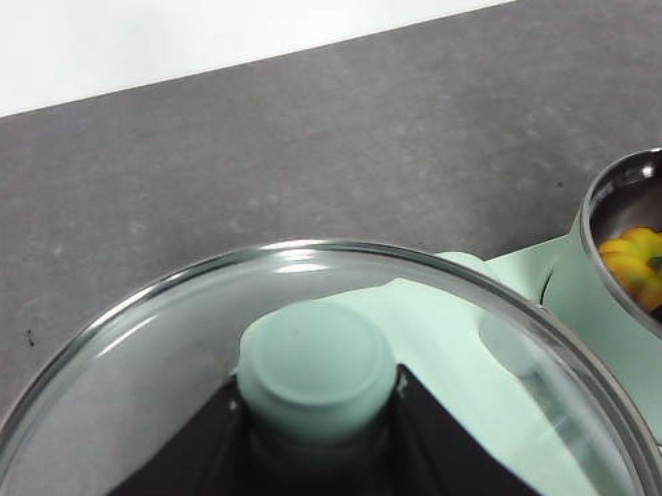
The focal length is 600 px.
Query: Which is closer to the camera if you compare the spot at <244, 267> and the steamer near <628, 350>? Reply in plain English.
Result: Measured from the camera, the closer of the spot at <244, 267> and the steamer near <628, 350> is the spot at <244, 267>.
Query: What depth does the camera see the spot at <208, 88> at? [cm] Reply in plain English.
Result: The camera is separated from the spot at <208, 88> by 64.3 centimeters.
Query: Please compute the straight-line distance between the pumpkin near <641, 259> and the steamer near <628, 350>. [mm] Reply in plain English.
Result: The estimated distance from the steamer near <628, 350> to the pumpkin near <641, 259> is 70 millimeters.
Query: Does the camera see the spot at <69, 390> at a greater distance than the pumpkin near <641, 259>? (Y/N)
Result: N.
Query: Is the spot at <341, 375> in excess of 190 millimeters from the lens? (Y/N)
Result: N.
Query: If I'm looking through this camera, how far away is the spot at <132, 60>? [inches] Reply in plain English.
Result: From the lens, the spot at <132, 60> is about 24.2 inches away.
